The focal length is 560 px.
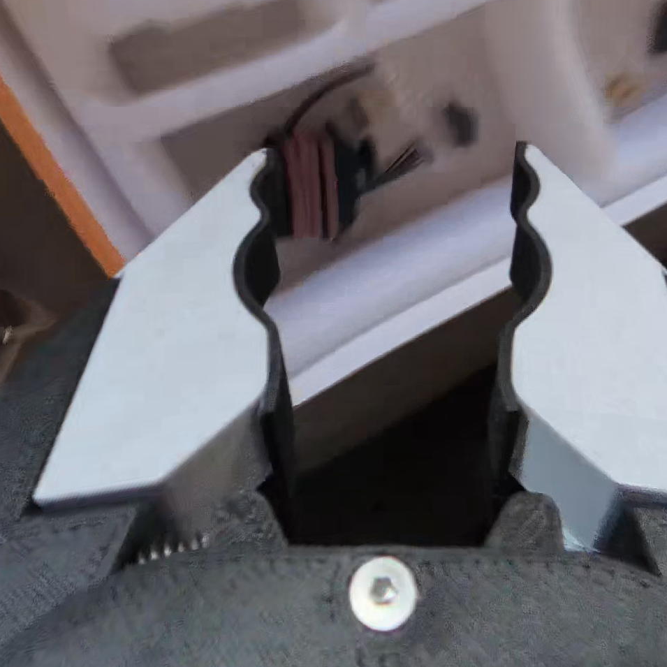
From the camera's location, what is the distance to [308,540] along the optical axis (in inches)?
13.65

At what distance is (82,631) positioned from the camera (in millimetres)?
58

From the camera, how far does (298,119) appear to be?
24.1 centimetres

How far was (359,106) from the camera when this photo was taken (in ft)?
0.807

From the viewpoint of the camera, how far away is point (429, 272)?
0.746 feet

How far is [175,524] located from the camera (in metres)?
0.075

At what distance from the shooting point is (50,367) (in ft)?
0.279

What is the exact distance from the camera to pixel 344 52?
0.183 m

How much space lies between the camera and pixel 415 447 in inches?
13.35
